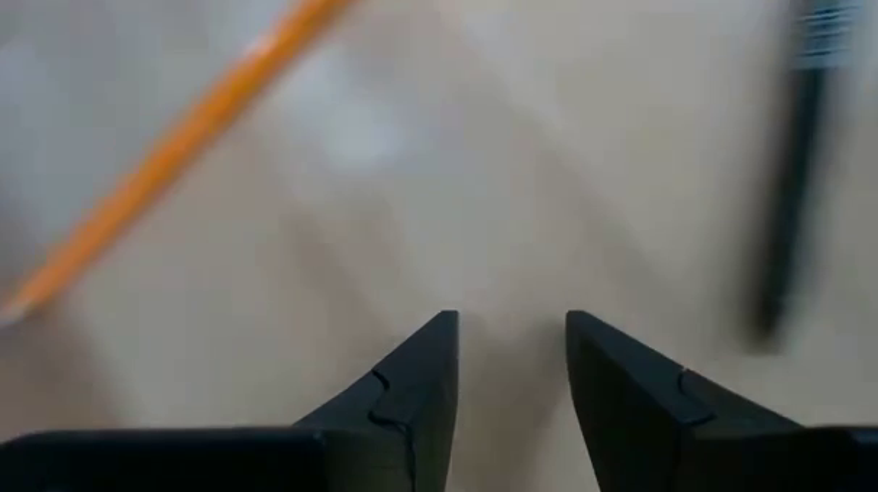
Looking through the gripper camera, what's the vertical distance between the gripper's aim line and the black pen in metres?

0.034 m up

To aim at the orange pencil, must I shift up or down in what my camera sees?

Up

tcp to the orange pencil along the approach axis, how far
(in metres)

Approx. 0.040 m

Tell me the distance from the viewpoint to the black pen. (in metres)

Approx. 0.105 m

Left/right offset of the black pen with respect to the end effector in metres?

0.062 m right

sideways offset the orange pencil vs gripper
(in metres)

0.096 m left

